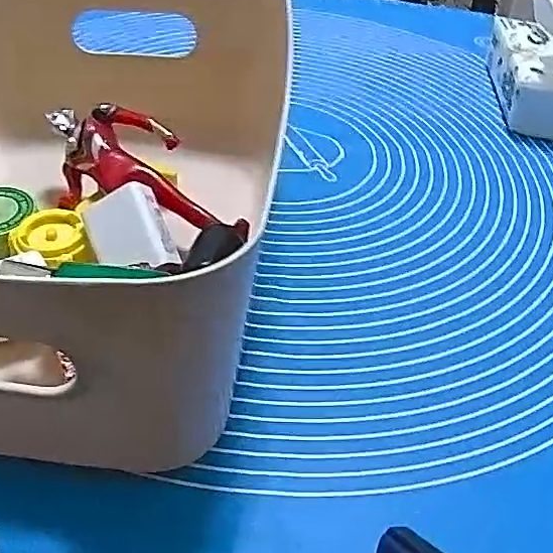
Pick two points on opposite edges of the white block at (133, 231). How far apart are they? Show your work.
Actual span ≈ 3.9 cm
Edges: (92, 248), (164, 219)
Span in pixels = √((164 - 92)² + (248 - 219)²) = 78 px
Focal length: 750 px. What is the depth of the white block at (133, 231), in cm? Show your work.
Distance from the camera = focal length × actual span / span in pixels = 750 × 3.9 / 78 = 37.5 cm
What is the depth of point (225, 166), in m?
0.476
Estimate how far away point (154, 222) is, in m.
0.363
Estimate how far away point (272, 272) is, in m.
0.411
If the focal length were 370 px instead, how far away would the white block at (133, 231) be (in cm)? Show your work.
Distance from the camera = focal length × actual span / span in pixels = 370 × 3.9 / 78 = 18.5 cm
